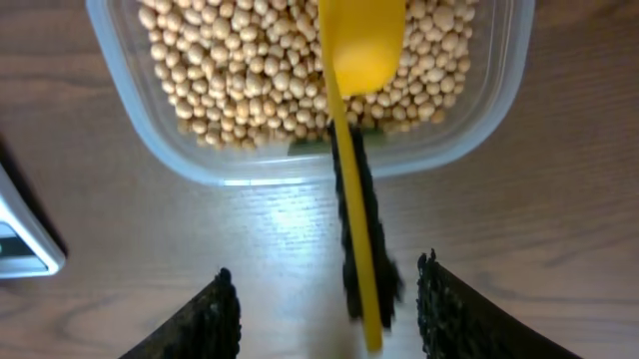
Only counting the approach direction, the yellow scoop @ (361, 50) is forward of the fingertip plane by 5.6 centimeters.
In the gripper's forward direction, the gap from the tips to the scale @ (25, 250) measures 13.4 centimeters.
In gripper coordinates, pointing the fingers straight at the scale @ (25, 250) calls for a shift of 23.1 centimeters left and 8.7 centimeters down.
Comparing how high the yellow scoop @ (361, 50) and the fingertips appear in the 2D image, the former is higher.
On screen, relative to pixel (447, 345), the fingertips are higher.
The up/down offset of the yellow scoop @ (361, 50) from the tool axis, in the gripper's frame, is 6.4 centimeters up.
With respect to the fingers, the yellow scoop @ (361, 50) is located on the right.
